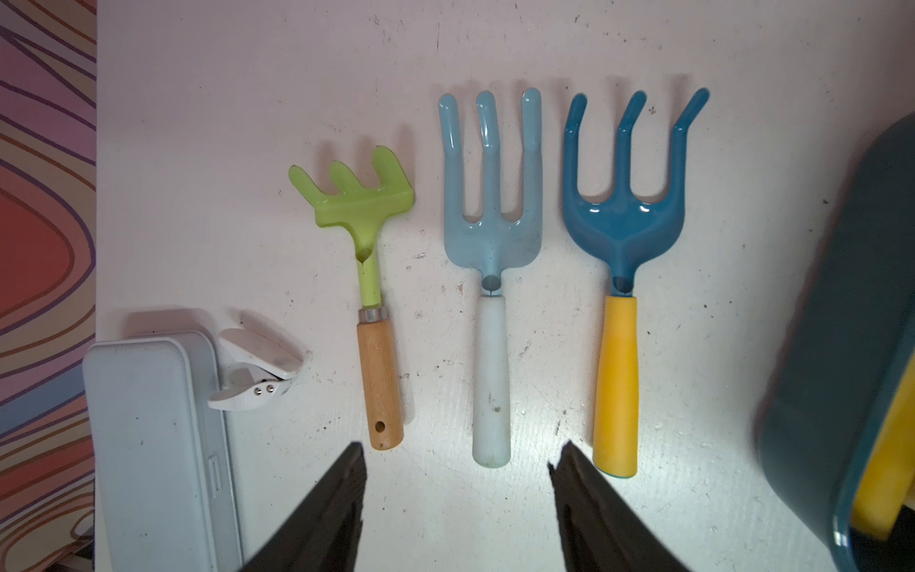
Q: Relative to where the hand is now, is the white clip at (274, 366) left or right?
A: The answer is left.
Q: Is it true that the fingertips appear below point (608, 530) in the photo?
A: No.
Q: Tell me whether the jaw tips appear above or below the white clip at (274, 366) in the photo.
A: The jaw tips appear below the white clip at (274, 366) in the photo.
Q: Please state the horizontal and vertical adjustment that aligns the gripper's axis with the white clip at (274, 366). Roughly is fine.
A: It's 13 centimeters left and 6 centimeters down in the gripper's frame.
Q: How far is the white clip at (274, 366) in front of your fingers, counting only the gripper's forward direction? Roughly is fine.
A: Close to 11 centimeters.
